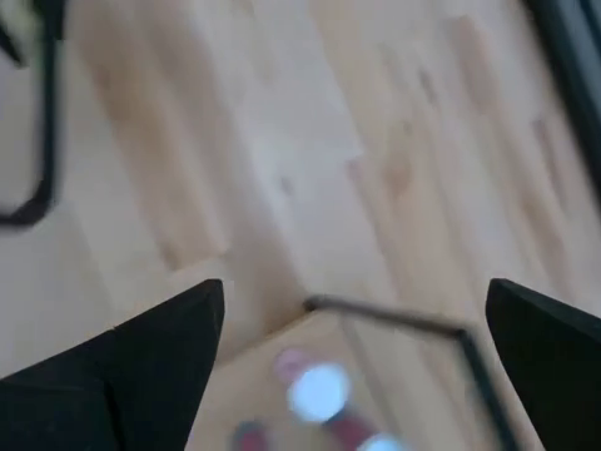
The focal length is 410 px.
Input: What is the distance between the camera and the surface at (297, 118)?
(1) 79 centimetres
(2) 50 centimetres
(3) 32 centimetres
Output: (3)
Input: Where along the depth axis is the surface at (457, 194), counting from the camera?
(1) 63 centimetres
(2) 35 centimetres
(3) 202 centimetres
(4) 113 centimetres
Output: (2)
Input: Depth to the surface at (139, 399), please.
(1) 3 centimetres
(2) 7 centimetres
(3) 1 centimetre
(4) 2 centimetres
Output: (2)
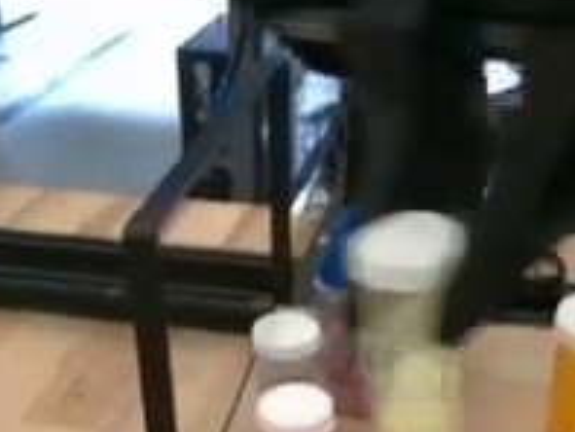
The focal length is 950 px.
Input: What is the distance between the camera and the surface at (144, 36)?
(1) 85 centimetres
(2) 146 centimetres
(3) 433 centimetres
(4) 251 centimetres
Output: (3)
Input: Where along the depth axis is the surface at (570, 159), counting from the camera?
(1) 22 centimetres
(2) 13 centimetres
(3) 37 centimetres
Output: (1)
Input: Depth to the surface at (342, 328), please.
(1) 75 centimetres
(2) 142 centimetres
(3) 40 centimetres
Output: (3)
